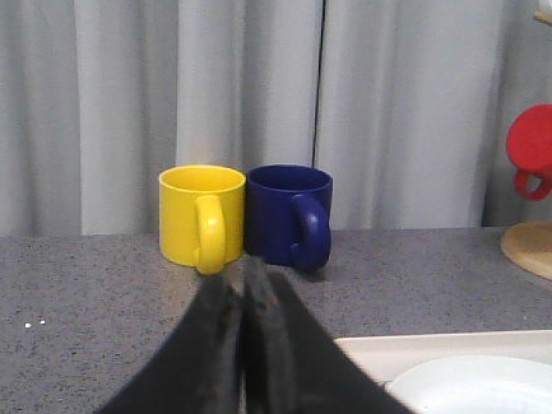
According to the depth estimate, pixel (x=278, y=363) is 88 mm from the camera.
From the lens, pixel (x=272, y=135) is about 682 mm away.
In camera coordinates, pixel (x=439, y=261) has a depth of 653 mm.
